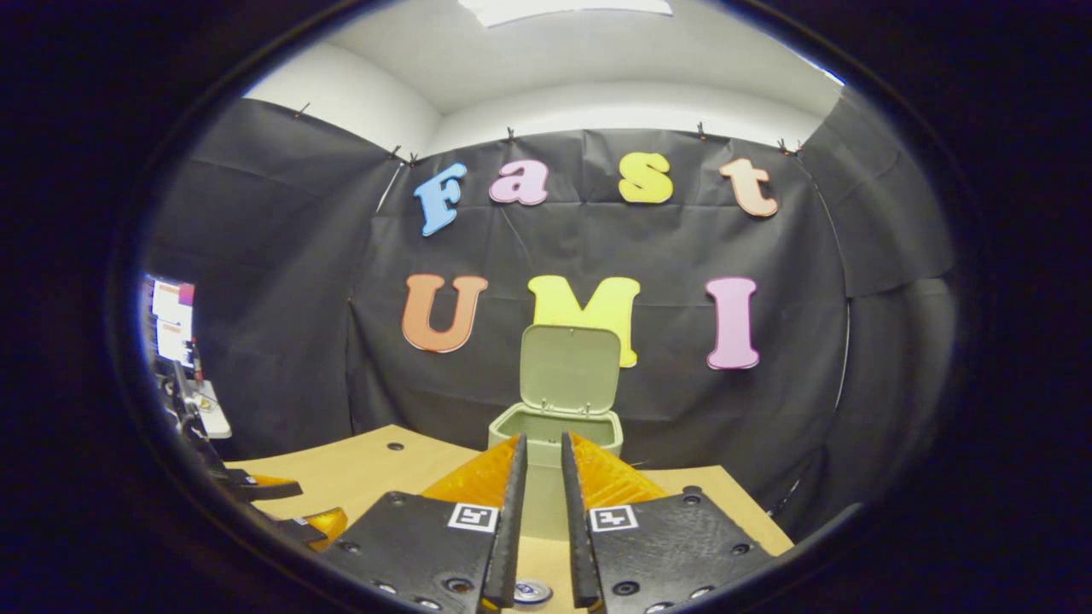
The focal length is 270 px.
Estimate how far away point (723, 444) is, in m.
0.626
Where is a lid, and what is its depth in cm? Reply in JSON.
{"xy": [570, 355], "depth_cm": 52.1}
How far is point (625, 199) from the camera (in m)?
0.830
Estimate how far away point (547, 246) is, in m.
0.893
